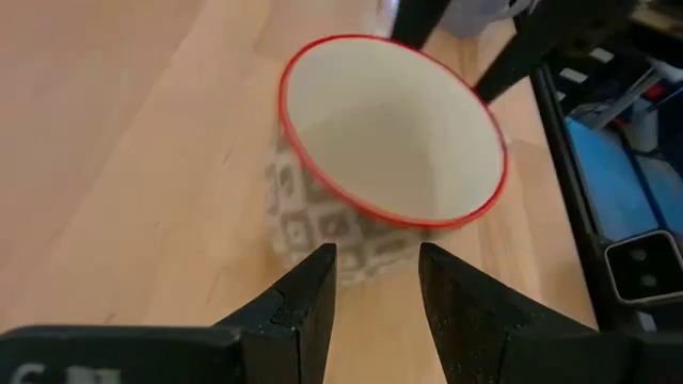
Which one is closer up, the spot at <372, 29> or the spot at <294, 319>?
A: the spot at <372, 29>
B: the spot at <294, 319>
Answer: B
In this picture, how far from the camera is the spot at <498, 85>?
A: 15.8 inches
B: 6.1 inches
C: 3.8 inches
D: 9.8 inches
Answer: B
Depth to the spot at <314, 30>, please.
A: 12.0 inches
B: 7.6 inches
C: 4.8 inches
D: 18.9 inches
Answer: A
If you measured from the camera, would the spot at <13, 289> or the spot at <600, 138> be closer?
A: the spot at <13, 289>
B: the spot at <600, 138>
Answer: A
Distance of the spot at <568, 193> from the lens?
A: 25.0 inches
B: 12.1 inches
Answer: B
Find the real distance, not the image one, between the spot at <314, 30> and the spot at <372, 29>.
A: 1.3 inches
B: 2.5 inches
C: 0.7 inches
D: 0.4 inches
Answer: B
